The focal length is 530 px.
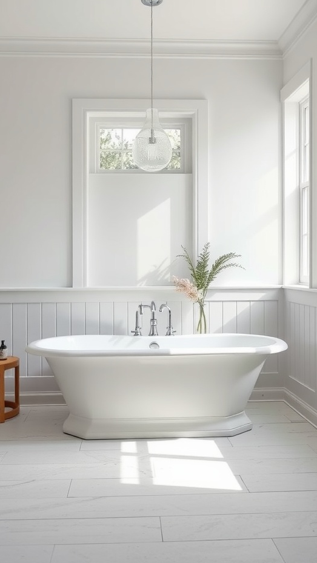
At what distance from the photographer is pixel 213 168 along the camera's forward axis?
4159mm

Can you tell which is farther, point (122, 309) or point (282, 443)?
point (122, 309)

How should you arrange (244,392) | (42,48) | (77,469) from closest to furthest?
(77,469), (244,392), (42,48)

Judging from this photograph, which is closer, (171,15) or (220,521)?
(220,521)

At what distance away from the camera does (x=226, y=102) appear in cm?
416

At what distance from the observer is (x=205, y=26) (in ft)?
12.4

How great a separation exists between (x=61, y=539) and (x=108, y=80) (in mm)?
3282

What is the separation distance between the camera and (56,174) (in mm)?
4076

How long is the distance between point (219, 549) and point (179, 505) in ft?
1.30

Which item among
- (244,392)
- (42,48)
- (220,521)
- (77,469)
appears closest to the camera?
(220,521)

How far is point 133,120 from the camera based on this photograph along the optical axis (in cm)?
421

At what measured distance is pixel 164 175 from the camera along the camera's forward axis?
419 centimetres

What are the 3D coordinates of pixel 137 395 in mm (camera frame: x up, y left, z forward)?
(-684, 128, 3171)

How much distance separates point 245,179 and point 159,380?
1871mm

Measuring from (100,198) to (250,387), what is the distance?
1.88 meters

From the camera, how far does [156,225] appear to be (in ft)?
13.7

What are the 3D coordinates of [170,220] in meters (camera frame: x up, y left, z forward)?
(0.49, -0.09, 4.20)

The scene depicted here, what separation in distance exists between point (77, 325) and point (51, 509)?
193 centimetres

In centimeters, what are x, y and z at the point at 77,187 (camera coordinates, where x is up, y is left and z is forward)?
(72, 62, 406)

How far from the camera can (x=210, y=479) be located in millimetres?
2613

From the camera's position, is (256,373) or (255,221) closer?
(256,373)

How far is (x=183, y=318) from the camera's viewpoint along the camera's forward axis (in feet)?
13.6

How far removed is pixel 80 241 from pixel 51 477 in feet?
6.30
